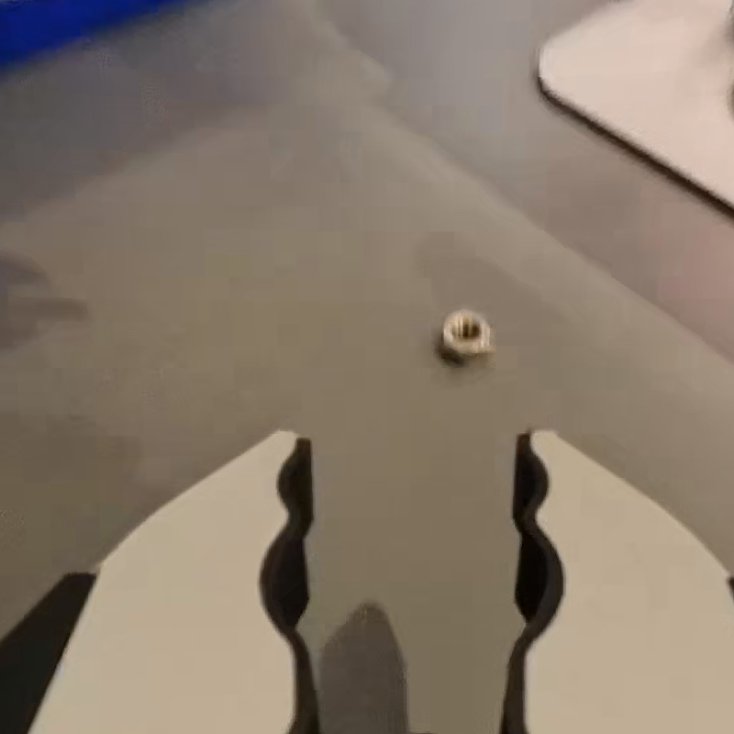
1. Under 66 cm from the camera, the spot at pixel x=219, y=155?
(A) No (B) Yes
B
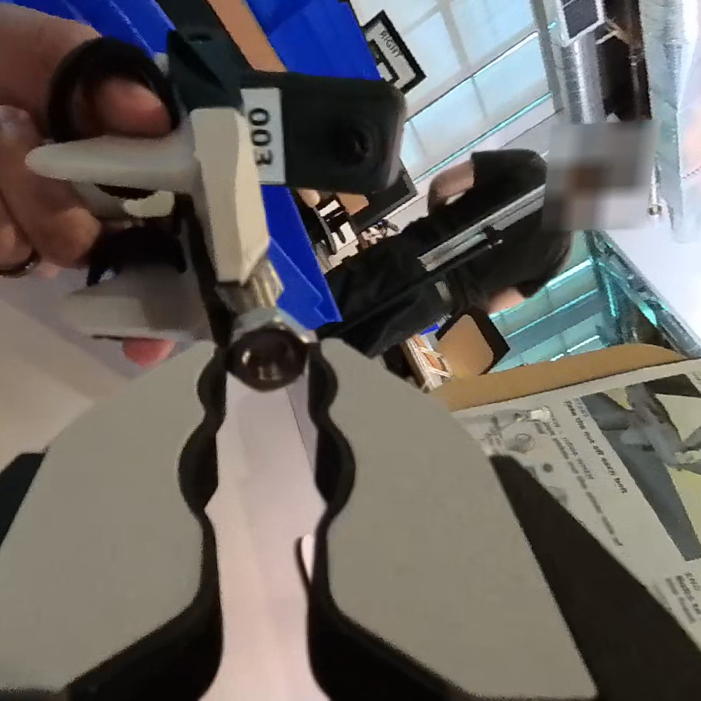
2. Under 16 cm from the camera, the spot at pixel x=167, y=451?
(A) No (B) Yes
B
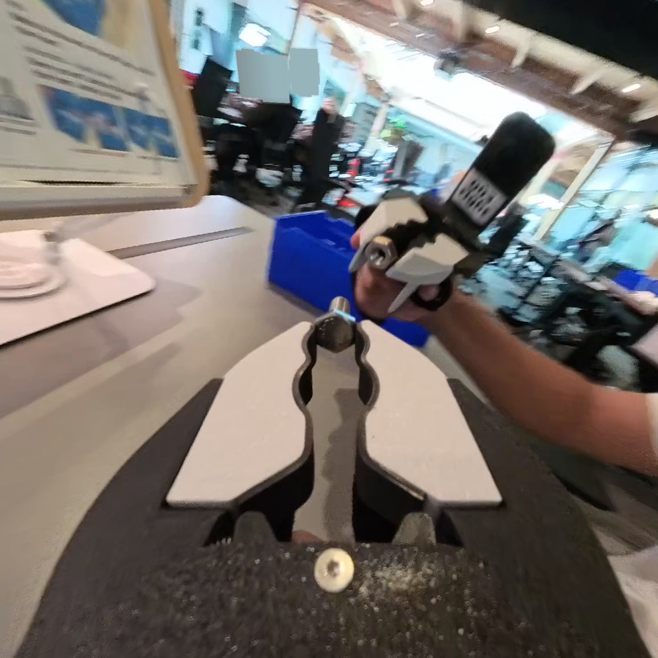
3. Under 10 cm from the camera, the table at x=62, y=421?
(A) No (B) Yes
A
